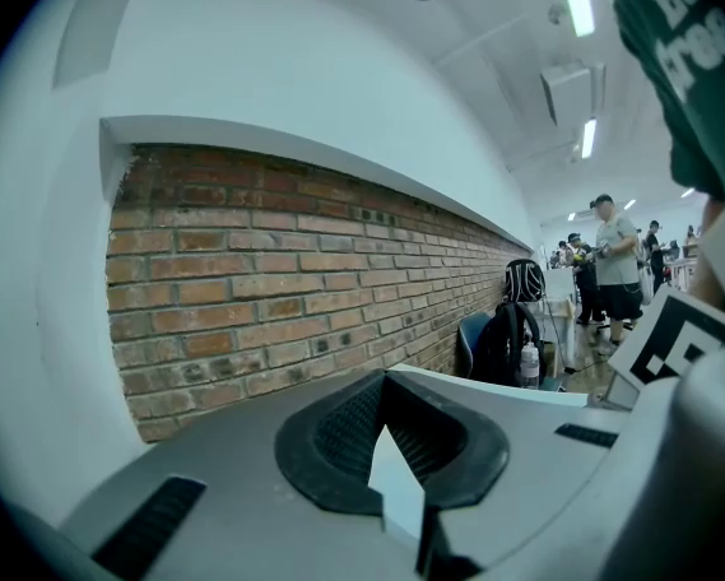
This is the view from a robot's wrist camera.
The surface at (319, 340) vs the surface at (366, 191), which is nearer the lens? surface at (319, 340)
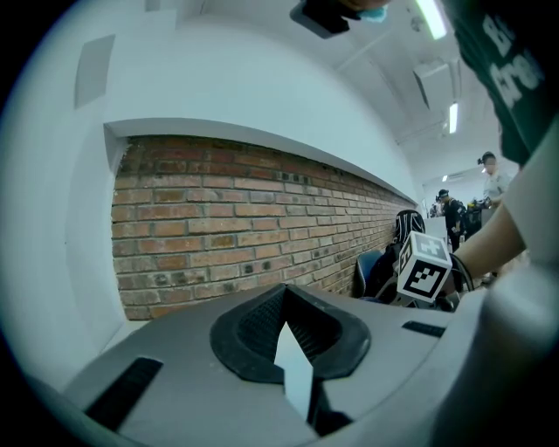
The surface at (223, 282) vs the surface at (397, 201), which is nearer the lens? surface at (223, 282)
